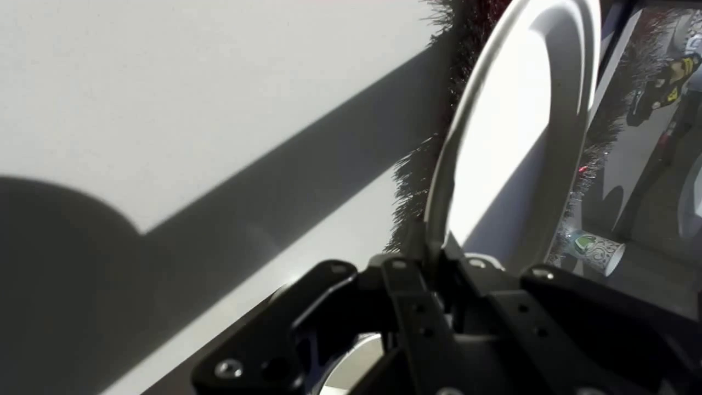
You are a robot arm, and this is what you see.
Operator: Say whether point (246, 163) is located less than 64 cm from the camera that shot this.
[A] No [B] Yes
Robot: [B] Yes
Operator: How far does point (423, 68) lie from the point of view of this shot?
[A] 79 cm [B] 147 cm [C] 43 cm [D] 272 cm
Robot: [C] 43 cm
Operator: Say the depth of point (166, 230).
[A] 31 cm [B] 57 cm
Robot: [A] 31 cm
Operator: What's the depth to point (350, 198)?
[A] 23 cm [B] 80 cm [C] 43 cm
Robot: [C] 43 cm
Operator: What's the range from the camera to point (397, 235)?
[A] 52 cm [B] 31 cm
Robot: [A] 52 cm
